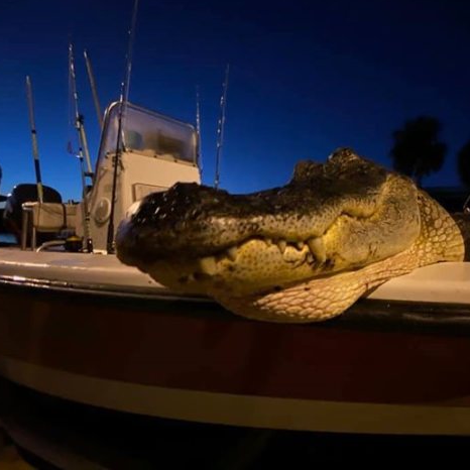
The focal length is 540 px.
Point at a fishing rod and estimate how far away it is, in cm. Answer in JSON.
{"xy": [81, 151], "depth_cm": 400.5}
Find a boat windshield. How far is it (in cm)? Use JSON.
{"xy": [149, 134], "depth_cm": 438.0}
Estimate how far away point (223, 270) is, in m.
1.65
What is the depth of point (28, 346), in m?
2.59
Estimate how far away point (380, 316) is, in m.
2.02
